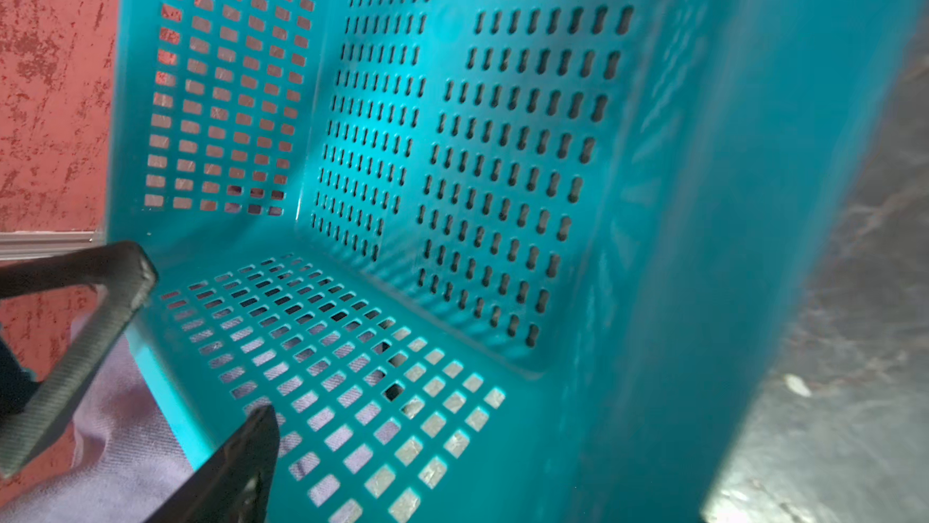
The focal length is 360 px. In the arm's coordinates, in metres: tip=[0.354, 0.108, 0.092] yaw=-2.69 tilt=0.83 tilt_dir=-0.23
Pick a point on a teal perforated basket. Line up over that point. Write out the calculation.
Teal perforated basket: pixel (489, 147)
Where the gripper would land: (540, 354)
Gap right in the image ≈ -0.023 m
Gap up in the image ≈ 0.088 m
Image right, in the arm's axes = (cos(yaw), sin(yaw)) = (cos(-2.69), sin(-2.69)) = (-0.900, -0.436)
Image up, in the arm's axes = (-sin(yaw), cos(yaw)) = (0.436, -0.900)
Move = gap right × image right + gap up × image up = -0.023 × (-0.900, -0.436) + 0.088 × (0.436, -0.900) = (0.059, -0.069) m
Goal = tip + move = (0.354, 0.108) + (0.059, -0.069) = (0.413, 0.039) m
Length of the move = √(0.059² + (-0.069)²) = 0.091 m
Lined up before the move (within 0.02 m)? 0.091 ≥ 0.02, so no
